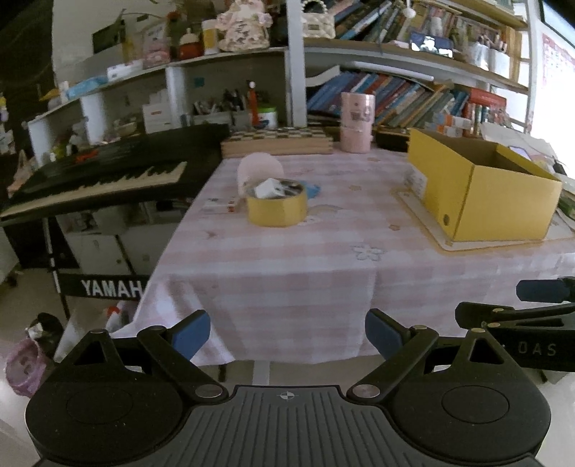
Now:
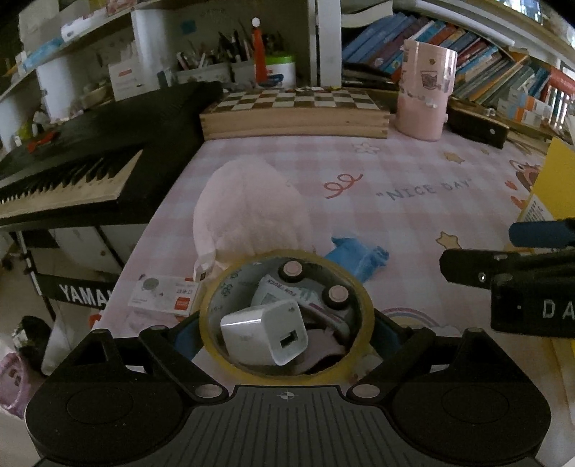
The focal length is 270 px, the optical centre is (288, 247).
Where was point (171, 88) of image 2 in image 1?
[191, 127]
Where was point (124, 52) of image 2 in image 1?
[153, 98]
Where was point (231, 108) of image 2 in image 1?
[240, 139]
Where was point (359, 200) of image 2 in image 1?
[309, 177]
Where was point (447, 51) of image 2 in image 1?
[367, 96]
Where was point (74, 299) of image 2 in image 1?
[95, 293]
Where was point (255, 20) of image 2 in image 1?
[252, 83]
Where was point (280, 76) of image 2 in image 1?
[267, 121]
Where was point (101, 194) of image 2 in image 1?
[164, 180]
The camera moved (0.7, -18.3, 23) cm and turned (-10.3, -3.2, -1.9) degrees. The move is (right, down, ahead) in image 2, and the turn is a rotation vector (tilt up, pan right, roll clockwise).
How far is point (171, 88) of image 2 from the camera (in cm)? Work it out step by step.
Same point in image 1: (191, 127)
Lens distortion: too large to triangulate
Depth by eye ≈ 46.8 cm
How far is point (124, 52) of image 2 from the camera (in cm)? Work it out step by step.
Same point in image 1: (153, 98)
Lens distortion: too large to triangulate
Depth by eye ≈ 48.4 cm
